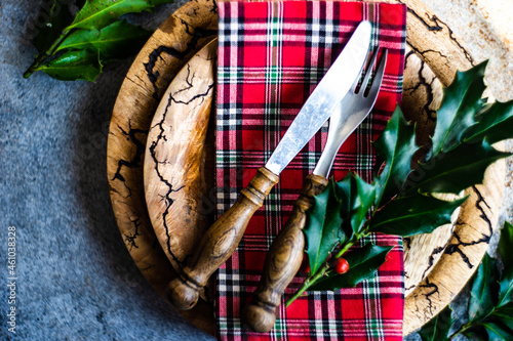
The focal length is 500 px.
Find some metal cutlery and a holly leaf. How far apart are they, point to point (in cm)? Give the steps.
Metal cutlery: pixel (271, 171), depth: about 31.9 cm
Holly leaf: pixel (394, 156), depth: about 31.5 cm
Difference in the image plane: about 7.7 cm
Depth difference = 31.9 - 31.5 = 0.4 cm
Total distance = sqrt(difference in the image plane^2 + depth difference^2) = sqrt(7.7^2 + 0.4^2) = 7.7 cm
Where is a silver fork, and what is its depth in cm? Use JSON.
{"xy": [313, 185], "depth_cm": 31.1}
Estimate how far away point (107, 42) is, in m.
0.387
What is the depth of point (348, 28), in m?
0.338
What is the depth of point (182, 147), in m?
0.351
